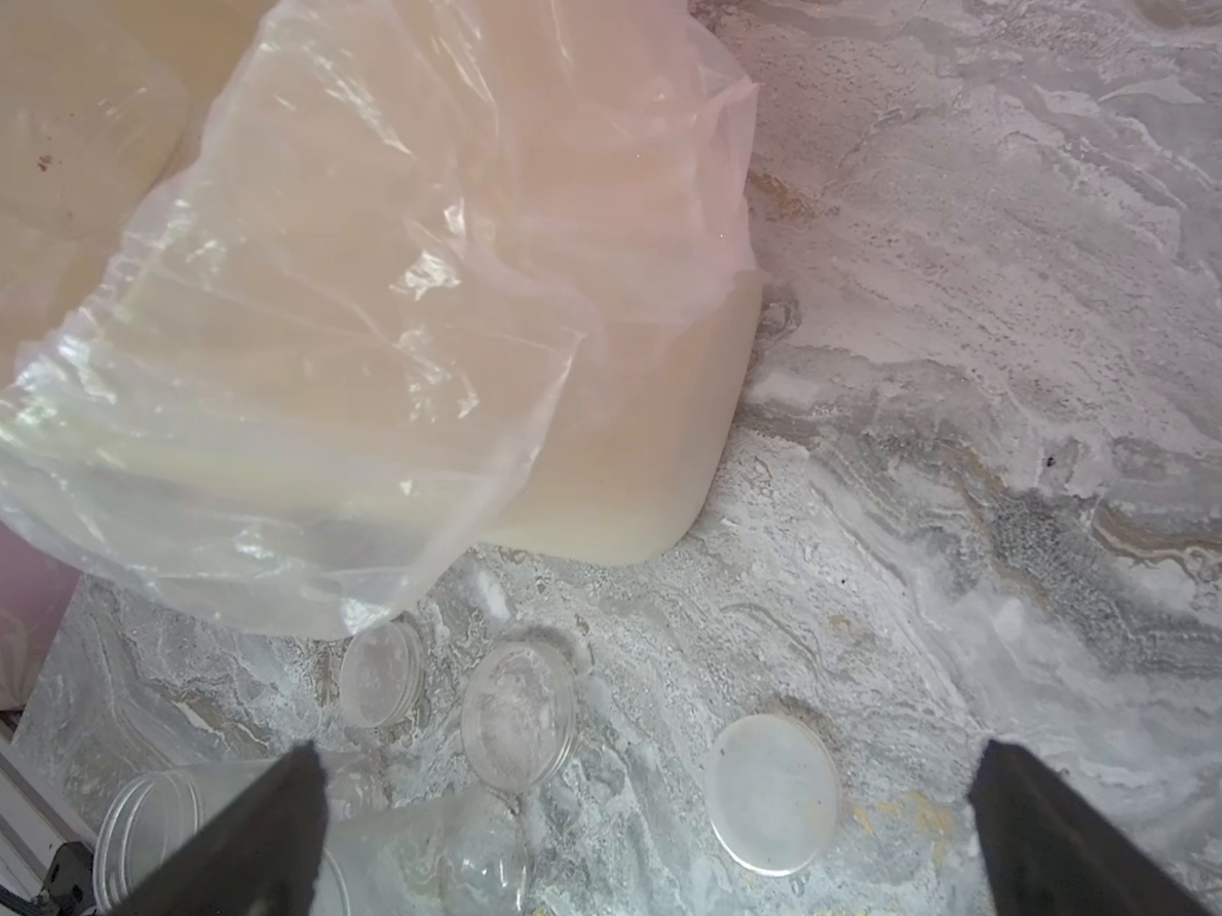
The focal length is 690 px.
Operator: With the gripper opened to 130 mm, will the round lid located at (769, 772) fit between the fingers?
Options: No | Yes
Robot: Yes
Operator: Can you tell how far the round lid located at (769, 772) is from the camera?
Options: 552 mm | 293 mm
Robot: 293 mm
